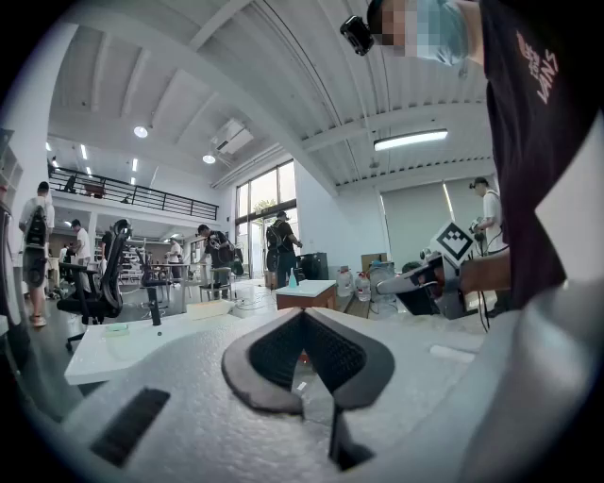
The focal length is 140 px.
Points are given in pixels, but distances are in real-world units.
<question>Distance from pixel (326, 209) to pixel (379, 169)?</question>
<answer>1779 mm</answer>
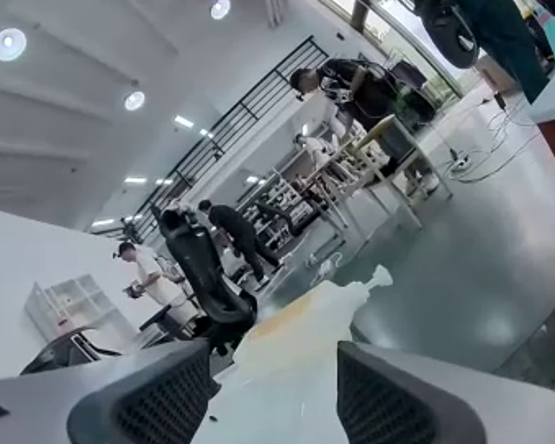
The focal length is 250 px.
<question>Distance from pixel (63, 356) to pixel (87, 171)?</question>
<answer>7006 mm</answer>
